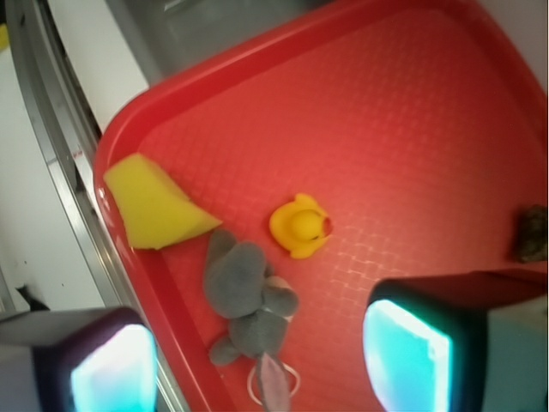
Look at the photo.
depth from camera for pixel x=441, y=235
Report lengths in cm. Round it. Return JSON.
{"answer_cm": 16}
At what distance from the camera does pixel x=185, y=346 appear (cm)? Round it. Return JSON.
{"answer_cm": 15}
the depth at pixel x=33, y=210 (cm)? Round it. Return JSON.
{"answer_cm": 19}
distance from camera to pixel x=72, y=192 (cm)? Round it. Return JSON.
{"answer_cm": 17}
Pixel x=275, y=141: less than 10 cm from camera? Return JSON.
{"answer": false}
